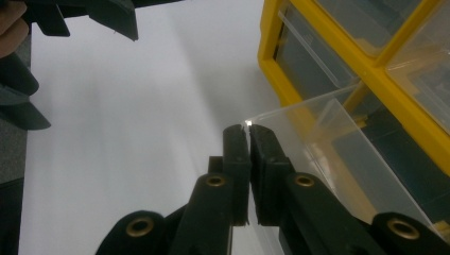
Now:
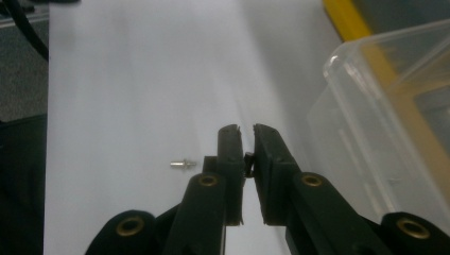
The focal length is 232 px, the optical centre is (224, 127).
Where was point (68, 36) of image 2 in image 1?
[47, 112]
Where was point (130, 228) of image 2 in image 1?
on the gripper
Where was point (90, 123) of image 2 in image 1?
[64, 188]
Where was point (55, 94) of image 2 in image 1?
[33, 164]
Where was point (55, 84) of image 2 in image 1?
[34, 155]
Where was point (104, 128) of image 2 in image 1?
[77, 191]
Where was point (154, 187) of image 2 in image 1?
hidden
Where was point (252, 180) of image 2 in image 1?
hidden
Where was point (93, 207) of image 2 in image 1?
out of view
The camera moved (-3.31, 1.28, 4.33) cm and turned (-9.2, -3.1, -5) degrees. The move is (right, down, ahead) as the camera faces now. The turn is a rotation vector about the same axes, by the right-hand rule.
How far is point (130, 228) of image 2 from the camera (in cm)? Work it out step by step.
Same point in image 1: it moves with the camera, so can't triangulate
Depth by eye ≈ 5.6 cm
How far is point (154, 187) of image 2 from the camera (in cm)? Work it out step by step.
Same point in image 1: hidden, so can't triangulate
Depth by eye ≈ 18.2 cm
